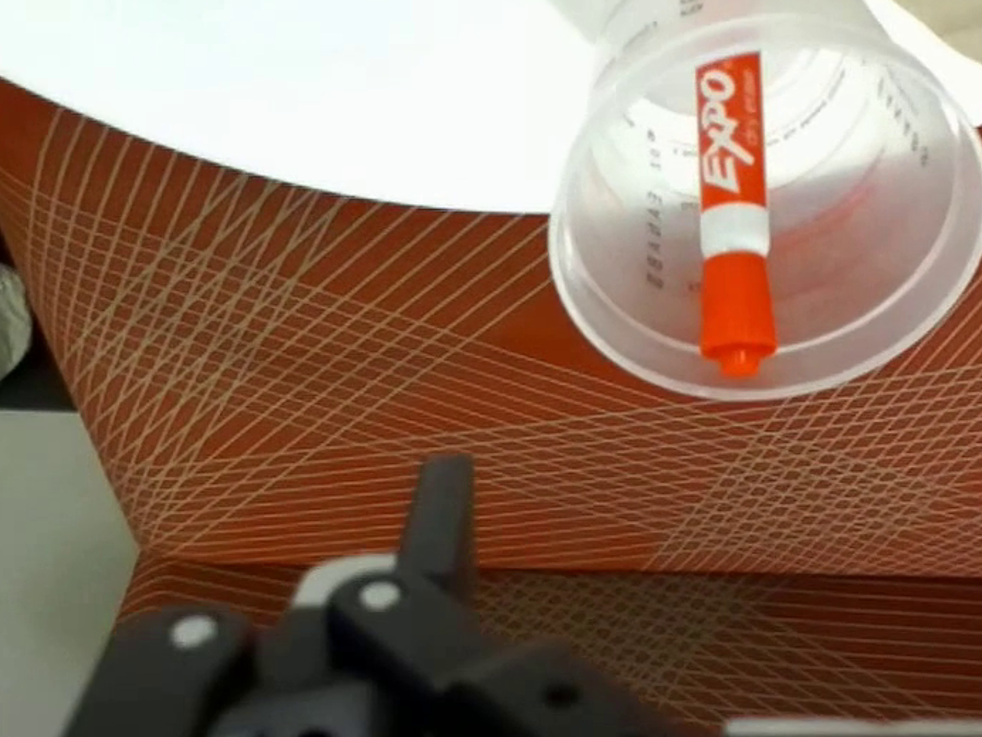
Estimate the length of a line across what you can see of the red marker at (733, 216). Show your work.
True span ≈ 1.6 cm
Edges: (700, 218), (768, 214)
Span in the image = √((768 − 700)² + (218 − 214)²) = 68 px
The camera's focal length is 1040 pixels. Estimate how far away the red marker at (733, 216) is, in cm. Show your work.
Distance = focal length × true span / span in the image = 1040 × 1.6 / 68 = 24.5 cm
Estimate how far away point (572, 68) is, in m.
0.32
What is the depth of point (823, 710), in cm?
80.7
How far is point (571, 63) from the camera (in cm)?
31.6
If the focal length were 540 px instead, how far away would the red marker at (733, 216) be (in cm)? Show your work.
Distance = focal length × true span / span in the image = 540 × 1.6 / 68 = 12.7 cm
